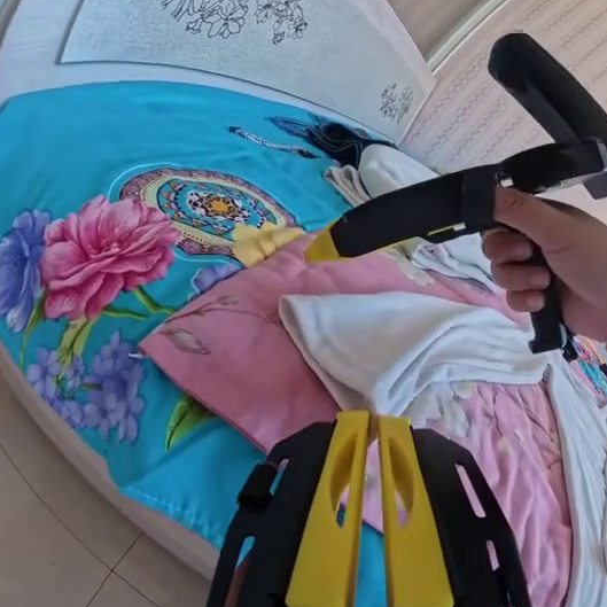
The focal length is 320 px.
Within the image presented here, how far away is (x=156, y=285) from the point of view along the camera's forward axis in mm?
245

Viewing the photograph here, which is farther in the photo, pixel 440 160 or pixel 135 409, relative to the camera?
pixel 440 160

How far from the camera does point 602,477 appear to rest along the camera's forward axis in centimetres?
33.2

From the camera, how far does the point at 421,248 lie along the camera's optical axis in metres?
0.503

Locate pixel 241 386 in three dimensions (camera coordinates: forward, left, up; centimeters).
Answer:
(20.5, 4.1, -5.1)

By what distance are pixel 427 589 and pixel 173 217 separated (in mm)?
337

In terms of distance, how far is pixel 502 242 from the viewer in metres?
0.169

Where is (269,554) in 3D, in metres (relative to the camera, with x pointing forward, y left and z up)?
(0.058, 0.011, -0.055)

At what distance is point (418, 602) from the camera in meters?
0.041

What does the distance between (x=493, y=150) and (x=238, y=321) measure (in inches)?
74.29

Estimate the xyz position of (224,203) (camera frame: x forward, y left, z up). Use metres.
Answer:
(0.367, 0.090, 0.114)

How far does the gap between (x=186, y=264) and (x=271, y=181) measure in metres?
0.265

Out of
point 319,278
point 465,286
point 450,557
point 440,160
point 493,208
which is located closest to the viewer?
point 450,557

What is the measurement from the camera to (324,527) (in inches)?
2.52

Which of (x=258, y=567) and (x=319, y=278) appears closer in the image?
(x=258, y=567)

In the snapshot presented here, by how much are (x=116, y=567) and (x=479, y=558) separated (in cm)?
76.1

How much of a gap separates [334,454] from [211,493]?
0.476 ft

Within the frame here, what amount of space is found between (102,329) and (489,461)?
0.342m

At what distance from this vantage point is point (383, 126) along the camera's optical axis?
4.999ft

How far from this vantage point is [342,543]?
0.059 metres

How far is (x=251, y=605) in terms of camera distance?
0.153 feet

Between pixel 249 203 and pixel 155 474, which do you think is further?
pixel 249 203

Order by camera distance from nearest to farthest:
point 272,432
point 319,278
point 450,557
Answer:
point 450,557
point 272,432
point 319,278
